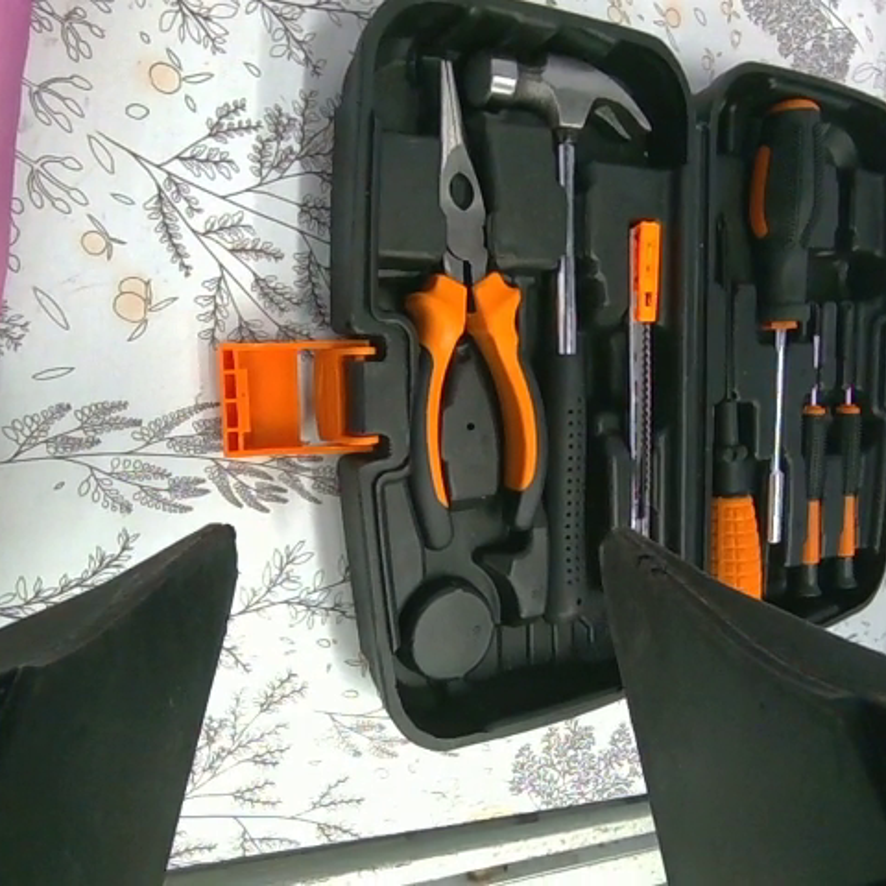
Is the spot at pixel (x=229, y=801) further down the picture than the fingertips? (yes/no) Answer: yes
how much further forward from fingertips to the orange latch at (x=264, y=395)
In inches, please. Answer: 3.2 in
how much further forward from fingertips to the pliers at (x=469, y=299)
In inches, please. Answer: 4.6 in
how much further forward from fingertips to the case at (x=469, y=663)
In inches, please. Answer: 1.1 in
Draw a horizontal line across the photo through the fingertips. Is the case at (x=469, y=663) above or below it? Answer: below
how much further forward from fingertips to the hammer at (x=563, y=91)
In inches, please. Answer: 7.1 in
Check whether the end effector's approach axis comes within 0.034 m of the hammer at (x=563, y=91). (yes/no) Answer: no
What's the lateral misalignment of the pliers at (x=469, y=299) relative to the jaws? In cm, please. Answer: 1.6 cm to the right
